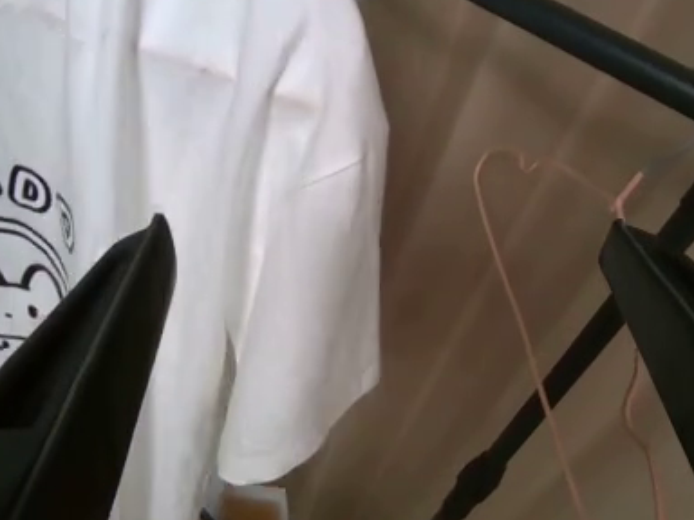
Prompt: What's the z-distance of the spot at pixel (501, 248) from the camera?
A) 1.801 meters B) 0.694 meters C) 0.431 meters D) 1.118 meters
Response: B

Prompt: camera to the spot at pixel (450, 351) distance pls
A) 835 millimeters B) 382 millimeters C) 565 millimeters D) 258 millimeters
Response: A

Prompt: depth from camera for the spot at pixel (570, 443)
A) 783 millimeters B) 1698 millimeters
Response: A

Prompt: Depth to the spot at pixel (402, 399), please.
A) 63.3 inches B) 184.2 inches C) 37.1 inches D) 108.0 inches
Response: C

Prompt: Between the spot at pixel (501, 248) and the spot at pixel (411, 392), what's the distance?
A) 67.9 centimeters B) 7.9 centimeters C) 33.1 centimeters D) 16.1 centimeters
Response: C

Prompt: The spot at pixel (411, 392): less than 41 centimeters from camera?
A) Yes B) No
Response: B

